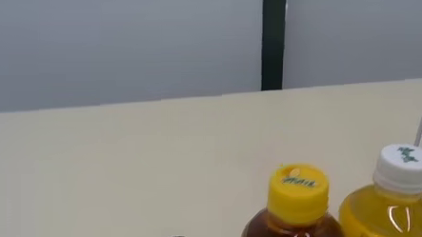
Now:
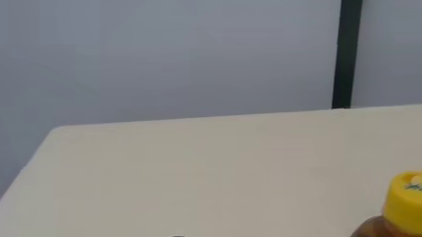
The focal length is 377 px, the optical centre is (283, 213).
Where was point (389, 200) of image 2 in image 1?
[269, 193]
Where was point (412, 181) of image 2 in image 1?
[291, 174]
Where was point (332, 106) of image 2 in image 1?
[262, 87]
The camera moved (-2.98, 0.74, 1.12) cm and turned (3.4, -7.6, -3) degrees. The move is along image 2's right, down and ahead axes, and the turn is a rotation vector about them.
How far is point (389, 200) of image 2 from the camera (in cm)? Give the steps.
Match in image 1: (269, 193)
Lens distortion: small
Corrected for the turn = (269, 193) rotated by (-3.4, 7.6, 3) degrees = (320, 216)
Disparity in x = 320 - 389 = -69 px
Pixels from centre = 320 - 283 = 37 px
Depth = (focal length * move right - pixels from centre * move ahead) / disparity = (377 * (-2.98) - 37 * 1.12) / (-69) = (-1123.46 - 41.44) / (-69) = -1164.9 / (-69) = 16.9 cm
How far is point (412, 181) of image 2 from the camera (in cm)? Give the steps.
Match in image 1: (291, 174)
Lens distortion: small
Corrected for the turn = (291, 174) rotated by (-3.4, 7.6, 3) degrees = (343, 198)
Disparity in x = 343 - 412 = -69 px
Pixels from centre = 343 - 283 = 60 px
Depth = (focal length * move right - pixels from centre * move ahead) / disparity = (377 * (-2.98) - 60 * 1.12) / (-69) = (-1123.46 - 67.2) / (-69) = -1190.66 / (-69) = 17.3 cm
